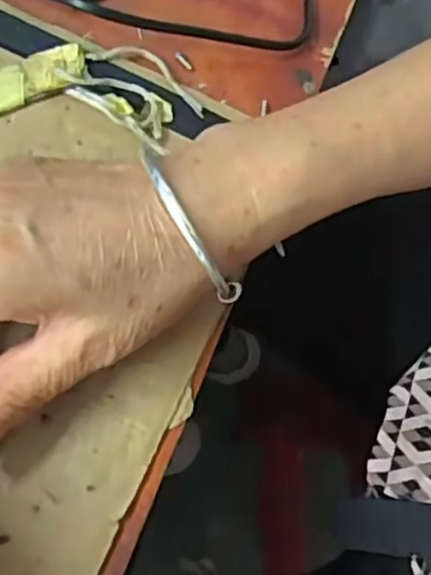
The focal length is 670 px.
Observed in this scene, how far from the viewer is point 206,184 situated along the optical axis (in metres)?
0.23

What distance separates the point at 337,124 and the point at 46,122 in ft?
0.39

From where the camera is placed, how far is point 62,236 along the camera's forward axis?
0.21 m

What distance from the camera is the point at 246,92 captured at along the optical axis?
299 mm

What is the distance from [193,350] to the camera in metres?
0.27

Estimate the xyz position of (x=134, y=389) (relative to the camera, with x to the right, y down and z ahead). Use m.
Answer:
(-0.028, 0.036, 0.261)

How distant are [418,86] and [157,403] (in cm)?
15.7

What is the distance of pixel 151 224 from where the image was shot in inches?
8.55

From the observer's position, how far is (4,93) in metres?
0.28

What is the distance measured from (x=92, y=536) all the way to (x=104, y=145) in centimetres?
14.7

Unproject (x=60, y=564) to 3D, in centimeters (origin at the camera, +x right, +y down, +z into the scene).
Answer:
(-5.0, 9.0, 24.8)

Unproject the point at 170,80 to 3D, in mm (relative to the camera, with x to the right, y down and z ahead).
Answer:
(-19, -91, 289)

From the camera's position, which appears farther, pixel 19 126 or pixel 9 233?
pixel 19 126

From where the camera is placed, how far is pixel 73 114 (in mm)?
283

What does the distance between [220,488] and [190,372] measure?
72.1 centimetres

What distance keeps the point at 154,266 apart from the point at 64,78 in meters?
0.11

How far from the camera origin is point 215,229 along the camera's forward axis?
0.740 ft

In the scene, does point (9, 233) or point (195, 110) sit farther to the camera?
point (195, 110)

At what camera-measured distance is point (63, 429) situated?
10.07 inches

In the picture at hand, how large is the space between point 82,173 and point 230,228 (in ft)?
0.17
